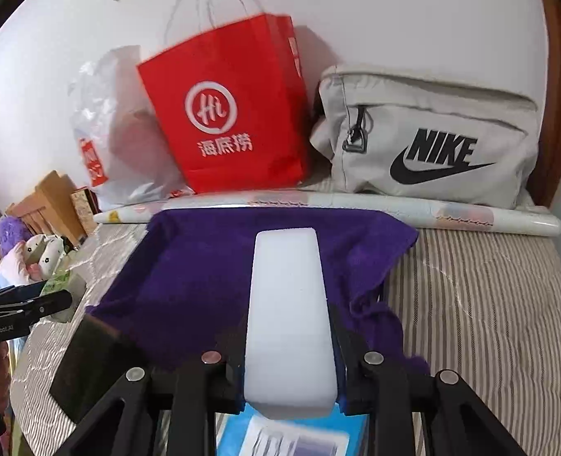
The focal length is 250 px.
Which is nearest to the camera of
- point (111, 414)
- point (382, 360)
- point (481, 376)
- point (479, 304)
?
point (111, 414)

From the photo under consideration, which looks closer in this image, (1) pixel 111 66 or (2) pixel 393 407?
(2) pixel 393 407

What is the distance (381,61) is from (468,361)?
43.0 cm

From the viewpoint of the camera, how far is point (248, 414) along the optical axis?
13.2 cm

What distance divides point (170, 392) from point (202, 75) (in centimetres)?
36.7

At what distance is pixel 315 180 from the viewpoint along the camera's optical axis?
1.364 ft

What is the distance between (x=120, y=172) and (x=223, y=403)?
1.509ft

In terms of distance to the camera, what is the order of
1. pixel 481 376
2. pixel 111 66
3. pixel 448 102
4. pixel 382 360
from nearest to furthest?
pixel 382 360 → pixel 481 376 → pixel 448 102 → pixel 111 66

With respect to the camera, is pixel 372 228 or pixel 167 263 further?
pixel 167 263

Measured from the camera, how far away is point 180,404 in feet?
0.169

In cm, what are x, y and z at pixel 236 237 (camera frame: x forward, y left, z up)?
(33.9, 5.9, -1.3)

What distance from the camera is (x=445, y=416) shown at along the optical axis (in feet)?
0.136

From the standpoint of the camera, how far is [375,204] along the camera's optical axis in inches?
11.33

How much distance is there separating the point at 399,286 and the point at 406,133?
18.2 centimetres

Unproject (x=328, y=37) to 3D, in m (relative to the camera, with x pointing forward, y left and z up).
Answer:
(0.322, -0.073, 0.313)

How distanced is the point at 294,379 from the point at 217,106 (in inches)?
14.12

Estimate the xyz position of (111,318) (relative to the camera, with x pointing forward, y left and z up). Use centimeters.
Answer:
(25.7, 21.9, -11.1)

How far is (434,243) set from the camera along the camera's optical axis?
272 millimetres

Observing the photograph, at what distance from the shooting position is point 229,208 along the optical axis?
0.344 metres

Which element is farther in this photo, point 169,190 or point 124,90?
point 169,190

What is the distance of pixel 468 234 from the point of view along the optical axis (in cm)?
26.6

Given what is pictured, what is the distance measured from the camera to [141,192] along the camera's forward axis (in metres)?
0.430

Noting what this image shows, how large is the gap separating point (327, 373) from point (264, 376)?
21mm
